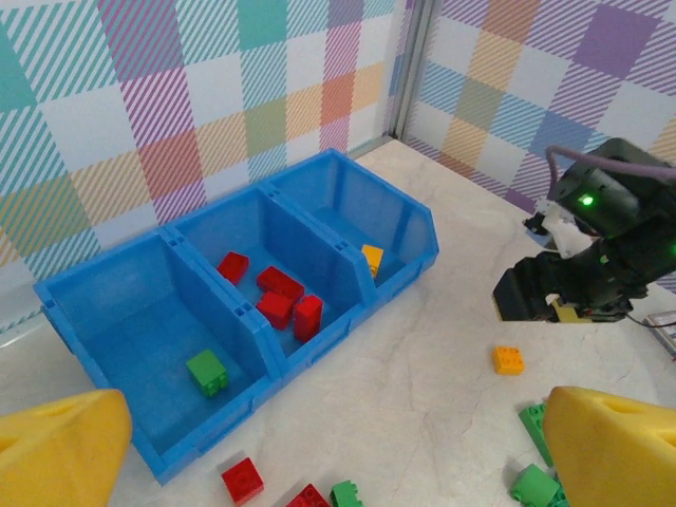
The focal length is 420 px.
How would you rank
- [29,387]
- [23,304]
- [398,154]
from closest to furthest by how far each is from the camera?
[29,387] → [23,304] → [398,154]

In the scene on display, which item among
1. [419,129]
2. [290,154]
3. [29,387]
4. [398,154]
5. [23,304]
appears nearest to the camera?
[29,387]

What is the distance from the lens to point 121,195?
1.851ft

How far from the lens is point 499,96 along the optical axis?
80.7cm

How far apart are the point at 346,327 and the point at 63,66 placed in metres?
0.430

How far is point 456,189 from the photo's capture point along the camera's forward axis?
832 millimetres

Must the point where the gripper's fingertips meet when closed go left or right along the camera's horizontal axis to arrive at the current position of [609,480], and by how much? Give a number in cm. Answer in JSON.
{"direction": "right", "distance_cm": 4.8}

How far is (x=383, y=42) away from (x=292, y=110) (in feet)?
0.817

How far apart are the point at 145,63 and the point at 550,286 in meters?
0.521

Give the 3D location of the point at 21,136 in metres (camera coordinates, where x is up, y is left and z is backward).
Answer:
(0.126, 0.331, -0.438)

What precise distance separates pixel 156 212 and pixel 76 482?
1.959 feet

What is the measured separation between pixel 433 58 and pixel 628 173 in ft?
2.106

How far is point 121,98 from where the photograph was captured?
0.495 m

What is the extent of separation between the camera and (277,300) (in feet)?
1.818

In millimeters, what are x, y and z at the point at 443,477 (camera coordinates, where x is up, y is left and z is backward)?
(-245, -122, -452)

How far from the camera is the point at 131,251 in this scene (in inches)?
19.46

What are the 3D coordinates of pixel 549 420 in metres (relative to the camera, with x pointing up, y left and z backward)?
(-0.037, -0.049, -0.093)

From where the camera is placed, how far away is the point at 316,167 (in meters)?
0.665

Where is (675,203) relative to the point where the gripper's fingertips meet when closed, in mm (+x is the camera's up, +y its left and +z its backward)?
(75, -266, -227)

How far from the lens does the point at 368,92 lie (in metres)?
0.851

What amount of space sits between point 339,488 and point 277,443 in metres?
0.090

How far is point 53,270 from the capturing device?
549mm

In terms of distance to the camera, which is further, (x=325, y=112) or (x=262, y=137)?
(x=325, y=112)

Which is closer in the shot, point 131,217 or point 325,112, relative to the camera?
point 131,217

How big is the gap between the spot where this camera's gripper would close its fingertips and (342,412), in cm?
42.8

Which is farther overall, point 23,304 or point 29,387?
point 23,304

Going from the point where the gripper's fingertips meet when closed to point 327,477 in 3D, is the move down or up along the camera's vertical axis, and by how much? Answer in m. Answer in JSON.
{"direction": "down", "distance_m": 0.204}
